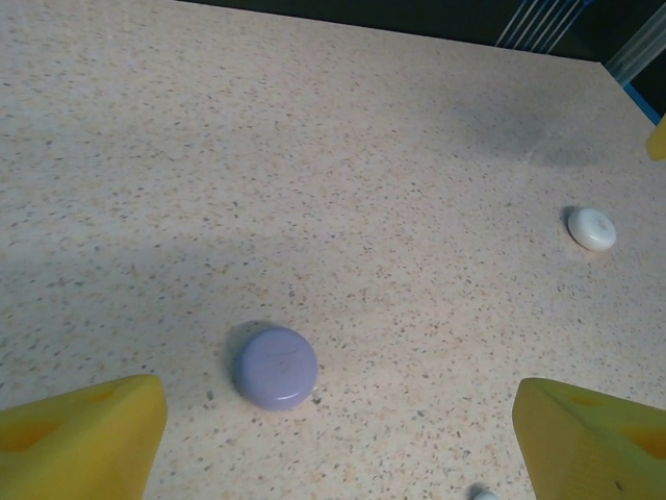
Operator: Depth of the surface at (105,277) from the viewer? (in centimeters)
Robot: 25.3
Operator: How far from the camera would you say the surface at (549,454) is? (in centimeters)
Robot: 7.9
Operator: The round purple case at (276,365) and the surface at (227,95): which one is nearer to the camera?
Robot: round purple case at (276,365)
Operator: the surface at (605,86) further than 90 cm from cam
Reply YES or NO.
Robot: NO
